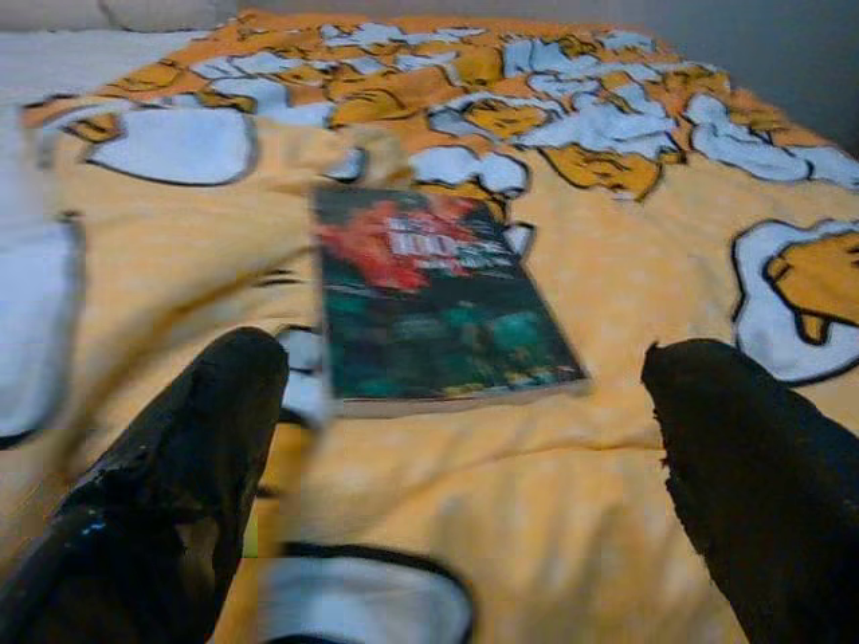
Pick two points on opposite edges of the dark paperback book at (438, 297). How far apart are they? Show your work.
True size ~ 13.0 cm
Opposite edges: (321, 304), (539, 292)
Apparent size = sqrt((539 - 321)**2 + (304 - 292)**2) = 218 px
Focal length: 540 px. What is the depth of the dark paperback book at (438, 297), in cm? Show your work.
Distance = focal length * true size / apparent size = 540 * 13.0 / 218 = 32.2 cm
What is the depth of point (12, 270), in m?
0.27
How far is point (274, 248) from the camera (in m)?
0.31
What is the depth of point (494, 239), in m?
0.37
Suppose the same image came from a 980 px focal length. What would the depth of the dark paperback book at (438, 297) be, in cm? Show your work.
Distance = focal length * true size / apparent size = 980 * 13.0 / 218 = 58.4 cm
